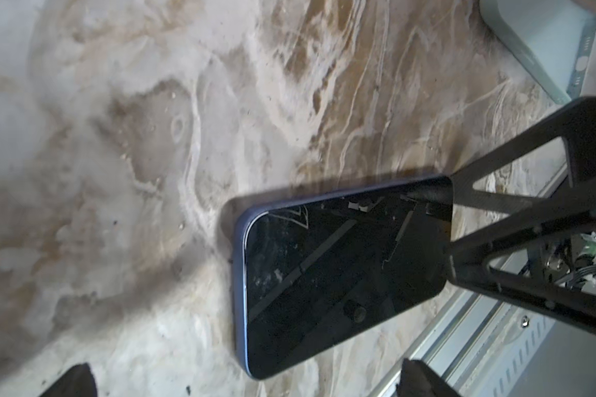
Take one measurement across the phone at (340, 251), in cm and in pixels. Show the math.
Real span ≈ 7.2 cm
Edges: (330, 192), (356, 334)
Apparent span = √((356 - 330)² + (334 - 192)²) = 144 px
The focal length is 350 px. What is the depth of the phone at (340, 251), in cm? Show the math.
Distance from the camera = focal length × real span / apparent span = 350 × 7.2 / 144 = 17.5 cm
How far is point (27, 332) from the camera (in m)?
0.11
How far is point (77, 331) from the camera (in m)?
0.12
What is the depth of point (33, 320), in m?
0.11
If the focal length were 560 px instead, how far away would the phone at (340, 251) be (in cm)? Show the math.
Distance from the camera = focal length × real span / apparent span = 560 × 7.2 / 144 = 28.0 cm
